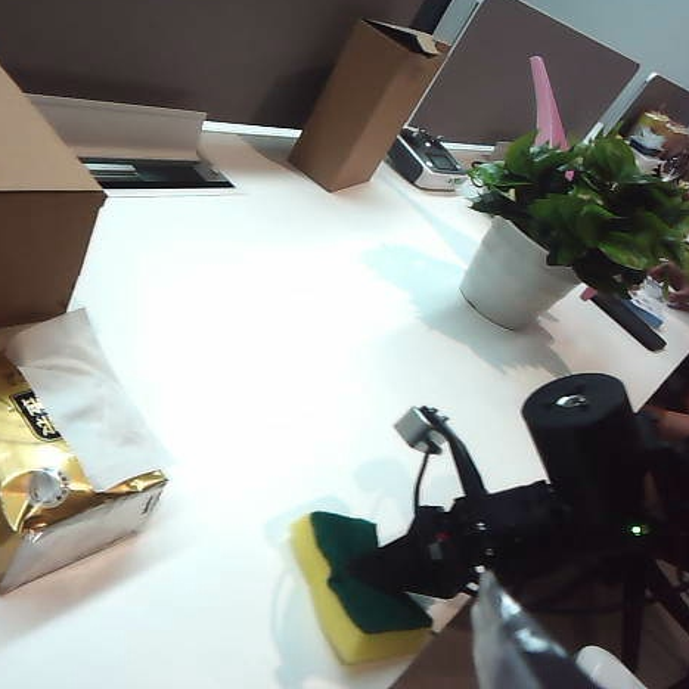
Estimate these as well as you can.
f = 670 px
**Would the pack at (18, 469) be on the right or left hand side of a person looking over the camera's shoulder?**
left

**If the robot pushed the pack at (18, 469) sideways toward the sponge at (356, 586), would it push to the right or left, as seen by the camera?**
right

